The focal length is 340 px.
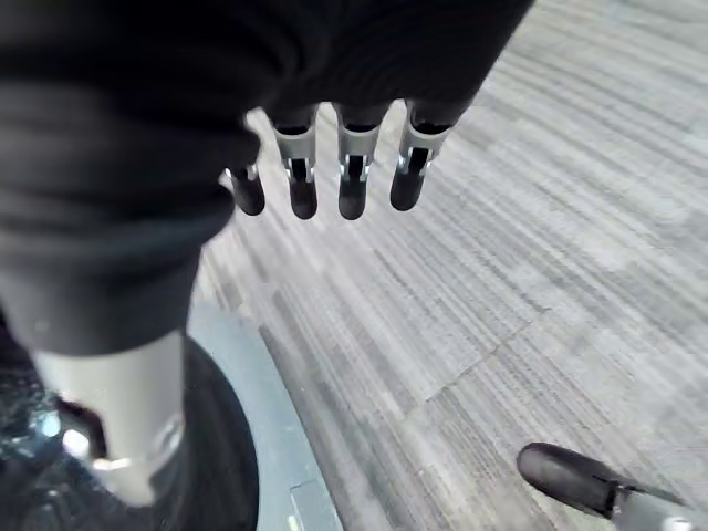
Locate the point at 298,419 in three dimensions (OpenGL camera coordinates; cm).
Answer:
(-9.4, -26.3, -67.8)

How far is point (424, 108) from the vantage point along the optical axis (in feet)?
0.313

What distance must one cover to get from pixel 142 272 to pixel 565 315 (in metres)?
0.589

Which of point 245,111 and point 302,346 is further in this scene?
point 302,346

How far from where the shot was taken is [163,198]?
0.062 m

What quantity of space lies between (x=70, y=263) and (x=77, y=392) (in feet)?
0.124

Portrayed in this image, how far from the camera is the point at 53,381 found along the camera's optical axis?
79mm

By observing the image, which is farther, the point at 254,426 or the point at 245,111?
the point at 254,426

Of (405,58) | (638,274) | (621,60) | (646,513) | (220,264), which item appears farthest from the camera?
(220,264)

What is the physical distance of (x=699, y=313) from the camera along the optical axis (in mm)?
451

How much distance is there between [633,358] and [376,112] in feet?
1.784

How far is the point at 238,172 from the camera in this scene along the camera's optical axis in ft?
0.516

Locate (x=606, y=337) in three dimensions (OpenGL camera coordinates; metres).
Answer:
(0.368, -0.074, -0.491)

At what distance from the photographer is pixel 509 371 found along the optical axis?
1.765 feet

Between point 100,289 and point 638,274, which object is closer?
point 100,289

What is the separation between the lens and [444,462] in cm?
54.8

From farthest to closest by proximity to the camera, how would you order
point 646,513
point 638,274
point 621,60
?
1. point 621,60
2. point 638,274
3. point 646,513

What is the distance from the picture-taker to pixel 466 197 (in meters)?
0.662

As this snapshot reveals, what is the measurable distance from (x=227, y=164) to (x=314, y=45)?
0.026 metres

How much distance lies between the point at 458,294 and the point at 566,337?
0.566 ft

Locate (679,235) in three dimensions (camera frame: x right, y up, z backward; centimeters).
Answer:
(47.1, 7.1, -48.7)

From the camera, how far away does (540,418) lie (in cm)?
50.1

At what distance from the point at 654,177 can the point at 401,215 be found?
406mm
